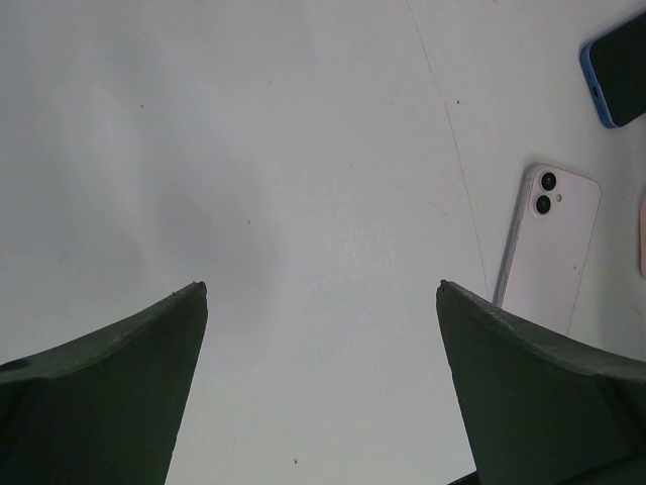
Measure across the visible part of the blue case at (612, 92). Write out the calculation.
Real span: about 7.3 cm
Edge pixels: (612, 29), (612, 127)
Apparent span = 127 - 29 = 98 px
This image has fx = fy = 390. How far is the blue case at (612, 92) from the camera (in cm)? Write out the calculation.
Distance from the camera = focal length * real span / apparent span = 390 * 7.3 / 98 = 29.1 cm
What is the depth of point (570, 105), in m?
0.301
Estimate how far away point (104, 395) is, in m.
0.079
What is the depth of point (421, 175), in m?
0.271
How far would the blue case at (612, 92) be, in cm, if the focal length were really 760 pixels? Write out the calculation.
Distance from the camera = focal length * real span / apparent span = 760 * 7.3 / 98 = 56.6 cm
